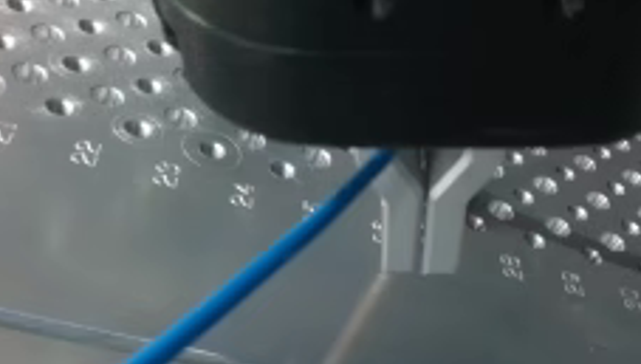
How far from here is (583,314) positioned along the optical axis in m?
0.237

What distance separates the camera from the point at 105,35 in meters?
0.255

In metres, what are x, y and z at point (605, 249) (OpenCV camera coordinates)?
(0.089, 0.021, 0.264)

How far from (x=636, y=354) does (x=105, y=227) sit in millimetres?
145

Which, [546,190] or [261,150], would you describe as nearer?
[261,150]

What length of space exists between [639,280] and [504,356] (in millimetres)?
70

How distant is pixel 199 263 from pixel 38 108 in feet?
0.199

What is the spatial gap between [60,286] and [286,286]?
5.2 cm

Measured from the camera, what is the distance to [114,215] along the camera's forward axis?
204 mm

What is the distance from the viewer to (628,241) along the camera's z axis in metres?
0.272

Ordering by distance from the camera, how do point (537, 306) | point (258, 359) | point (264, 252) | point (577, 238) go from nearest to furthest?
point (258, 359)
point (264, 252)
point (537, 306)
point (577, 238)

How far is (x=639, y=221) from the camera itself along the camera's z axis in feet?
0.928

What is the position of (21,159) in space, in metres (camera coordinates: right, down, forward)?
(-0.071, -0.005, 0.207)

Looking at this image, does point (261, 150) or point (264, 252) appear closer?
point (264, 252)

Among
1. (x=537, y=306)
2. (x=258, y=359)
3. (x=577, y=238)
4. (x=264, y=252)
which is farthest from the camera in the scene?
(x=577, y=238)

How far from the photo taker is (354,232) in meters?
0.229

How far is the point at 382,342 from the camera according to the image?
0.203 metres

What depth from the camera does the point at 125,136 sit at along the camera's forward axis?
0.739 feet

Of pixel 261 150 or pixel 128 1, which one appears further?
pixel 128 1

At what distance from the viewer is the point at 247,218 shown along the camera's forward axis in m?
0.219

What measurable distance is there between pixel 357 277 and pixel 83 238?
0.067 meters

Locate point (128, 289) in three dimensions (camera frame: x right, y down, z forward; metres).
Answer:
(-0.042, 0.023, 0.189)

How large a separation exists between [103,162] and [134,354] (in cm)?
6.3
